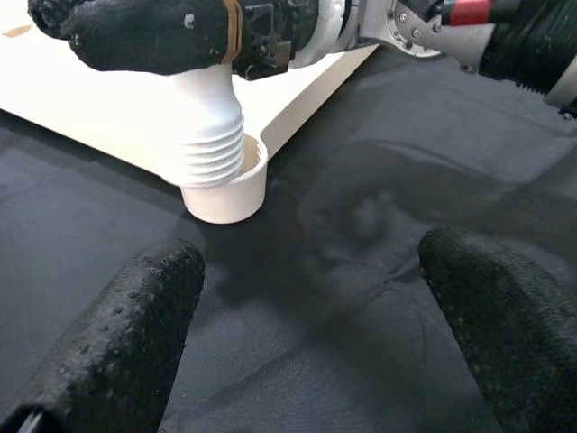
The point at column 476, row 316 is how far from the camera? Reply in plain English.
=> From the viewpoint of this photo, the point at column 476, row 316 is 3.1 in away.
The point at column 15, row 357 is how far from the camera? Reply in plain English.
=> From the viewpoint of this photo, the point at column 15, row 357 is 7.9 in away.
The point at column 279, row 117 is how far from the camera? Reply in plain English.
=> From the viewpoint of this photo, the point at column 279, row 117 is 11.3 in away.
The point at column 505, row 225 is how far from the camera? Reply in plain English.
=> From the viewpoint of this photo, the point at column 505, row 225 is 10.7 in away.
